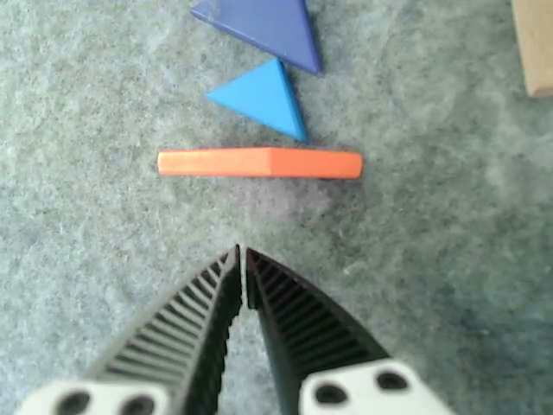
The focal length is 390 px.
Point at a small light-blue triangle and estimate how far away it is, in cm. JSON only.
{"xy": [260, 96], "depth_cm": 16.6}
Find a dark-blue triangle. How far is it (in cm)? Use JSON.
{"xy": [263, 26], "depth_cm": 16.6}
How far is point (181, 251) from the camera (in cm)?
18.8
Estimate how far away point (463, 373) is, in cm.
14.3
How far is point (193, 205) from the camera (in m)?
0.19
